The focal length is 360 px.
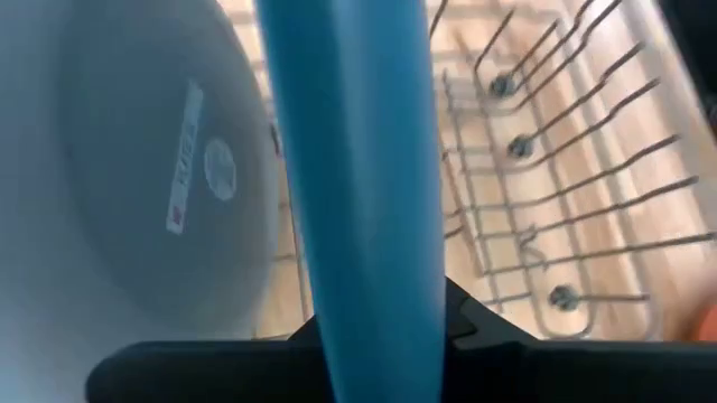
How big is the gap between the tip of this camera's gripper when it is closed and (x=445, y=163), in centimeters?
31.9

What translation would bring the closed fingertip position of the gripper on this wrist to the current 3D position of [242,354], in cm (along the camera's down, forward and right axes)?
(-0.5, -7.5, -2.1)

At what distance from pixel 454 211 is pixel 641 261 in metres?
0.233

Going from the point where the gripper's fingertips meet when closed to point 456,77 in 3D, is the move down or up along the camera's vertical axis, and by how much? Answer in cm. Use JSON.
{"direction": "up", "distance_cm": 17.2}

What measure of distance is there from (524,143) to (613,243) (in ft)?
0.508

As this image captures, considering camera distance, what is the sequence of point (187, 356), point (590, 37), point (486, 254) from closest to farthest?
point (187, 356) → point (486, 254) → point (590, 37)

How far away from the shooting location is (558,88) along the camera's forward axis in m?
0.451

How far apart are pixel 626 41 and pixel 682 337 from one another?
14.75 inches

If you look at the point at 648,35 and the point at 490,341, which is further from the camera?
the point at 648,35

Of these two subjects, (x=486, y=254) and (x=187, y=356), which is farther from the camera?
(x=486, y=254)

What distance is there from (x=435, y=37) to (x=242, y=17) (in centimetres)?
22.7

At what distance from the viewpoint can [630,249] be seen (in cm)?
42.0

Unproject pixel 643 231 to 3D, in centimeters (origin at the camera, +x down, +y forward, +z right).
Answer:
(3.1, 42.8, 33.6)

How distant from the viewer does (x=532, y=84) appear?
44.8 centimetres

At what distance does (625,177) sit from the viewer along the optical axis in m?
0.439

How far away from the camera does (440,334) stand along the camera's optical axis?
0.062m

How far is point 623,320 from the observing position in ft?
1.317

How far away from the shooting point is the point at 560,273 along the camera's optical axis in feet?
1.322

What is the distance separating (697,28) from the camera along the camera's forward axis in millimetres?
502

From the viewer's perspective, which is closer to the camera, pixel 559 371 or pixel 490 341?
pixel 559 371

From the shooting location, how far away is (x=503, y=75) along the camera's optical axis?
0.442m

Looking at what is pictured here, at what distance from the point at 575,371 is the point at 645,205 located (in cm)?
51.5

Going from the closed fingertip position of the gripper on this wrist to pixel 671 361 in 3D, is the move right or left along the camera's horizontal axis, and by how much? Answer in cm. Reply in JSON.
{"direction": "right", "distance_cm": 2.0}

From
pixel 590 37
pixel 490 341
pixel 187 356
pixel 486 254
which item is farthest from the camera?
pixel 590 37

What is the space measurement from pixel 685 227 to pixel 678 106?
0.162 m

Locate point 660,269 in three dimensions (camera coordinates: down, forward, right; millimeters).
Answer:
(75, 420, 350)

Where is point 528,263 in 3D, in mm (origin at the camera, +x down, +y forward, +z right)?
(64, 400, 185)
